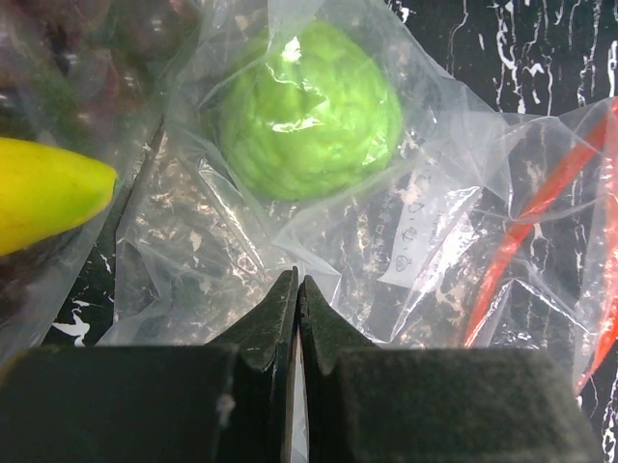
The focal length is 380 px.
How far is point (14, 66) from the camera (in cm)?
8.0
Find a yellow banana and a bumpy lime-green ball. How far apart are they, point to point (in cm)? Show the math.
Yellow banana: pixel (54, 188), depth: about 9.3 cm
Bumpy lime-green ball: pixel (312, 115), depth: about 16.4 cm
Difference across the image: about 7.7 cm
Depth difference = 16.4 - 9.3 = 7.1 cm
Distance = sqrt(difference across the image^2 + depth difference^2) = sqrt(7.7^2 + 7.1^2) = 10.5 cm
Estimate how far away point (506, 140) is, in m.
0.271
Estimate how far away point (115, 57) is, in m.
0.102
